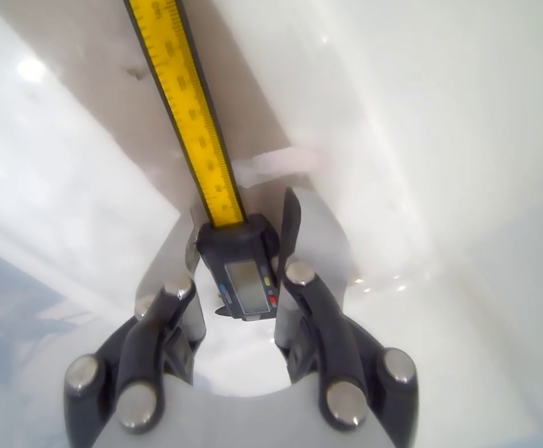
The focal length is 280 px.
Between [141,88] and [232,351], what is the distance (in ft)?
0.59

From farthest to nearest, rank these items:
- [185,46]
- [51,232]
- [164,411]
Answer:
1. [51,232]
2. [185,46]
3. [164,411]

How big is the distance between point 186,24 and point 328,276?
3.48 inches

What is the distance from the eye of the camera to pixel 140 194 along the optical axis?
11.2 cm

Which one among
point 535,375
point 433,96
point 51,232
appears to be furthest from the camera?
point 535,375

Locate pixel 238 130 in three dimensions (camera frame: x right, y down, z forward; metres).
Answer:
(-0.012, -0.034, 0.099)

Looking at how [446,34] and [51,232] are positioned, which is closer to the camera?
[446,34]

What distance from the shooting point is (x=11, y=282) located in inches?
5.45

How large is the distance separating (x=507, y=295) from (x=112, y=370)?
0.23 metres

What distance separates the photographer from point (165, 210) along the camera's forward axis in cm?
11.8

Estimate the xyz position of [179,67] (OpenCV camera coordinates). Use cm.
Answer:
(-2.8, -4.7, 8.0)

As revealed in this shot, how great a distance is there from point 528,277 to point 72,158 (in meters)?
0.26

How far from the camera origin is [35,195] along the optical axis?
0.353ft

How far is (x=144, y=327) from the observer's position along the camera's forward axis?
7.3cm

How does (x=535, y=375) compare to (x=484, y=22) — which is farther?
(x=535, y=375)

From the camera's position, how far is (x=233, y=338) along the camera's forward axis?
0.19m

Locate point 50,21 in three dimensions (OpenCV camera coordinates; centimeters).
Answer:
(-6.5, -6.0, 7.2)

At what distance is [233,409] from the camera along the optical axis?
5.9cm

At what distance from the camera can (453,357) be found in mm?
236

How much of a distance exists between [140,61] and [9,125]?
0.187 ft

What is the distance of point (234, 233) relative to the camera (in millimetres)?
110

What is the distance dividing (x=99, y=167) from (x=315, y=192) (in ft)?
0.29
